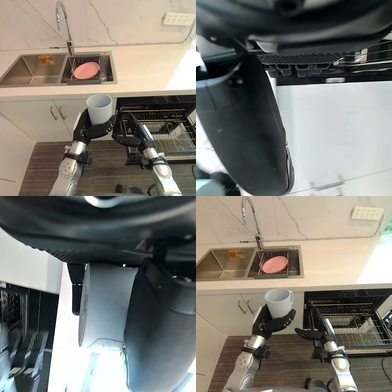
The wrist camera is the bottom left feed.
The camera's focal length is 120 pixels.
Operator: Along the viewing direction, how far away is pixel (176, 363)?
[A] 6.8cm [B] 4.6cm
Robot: B
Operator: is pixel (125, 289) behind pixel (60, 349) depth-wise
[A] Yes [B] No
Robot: B
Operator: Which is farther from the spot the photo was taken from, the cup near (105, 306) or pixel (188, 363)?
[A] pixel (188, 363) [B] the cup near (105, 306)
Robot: B
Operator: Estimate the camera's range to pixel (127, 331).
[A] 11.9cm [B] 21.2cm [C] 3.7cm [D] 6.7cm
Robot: D
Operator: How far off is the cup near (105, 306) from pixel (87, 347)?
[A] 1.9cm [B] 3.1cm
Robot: B
